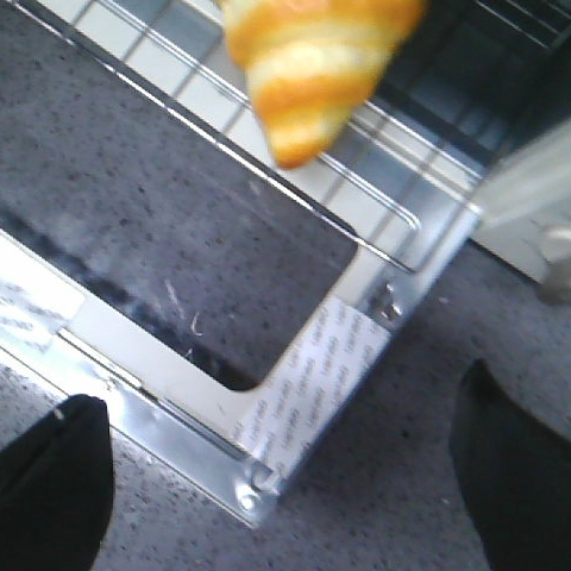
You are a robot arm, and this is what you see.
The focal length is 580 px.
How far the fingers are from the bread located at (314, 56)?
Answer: 0.12 m
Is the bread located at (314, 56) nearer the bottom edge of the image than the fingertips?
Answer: no
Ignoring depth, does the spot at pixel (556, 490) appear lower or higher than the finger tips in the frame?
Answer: lower
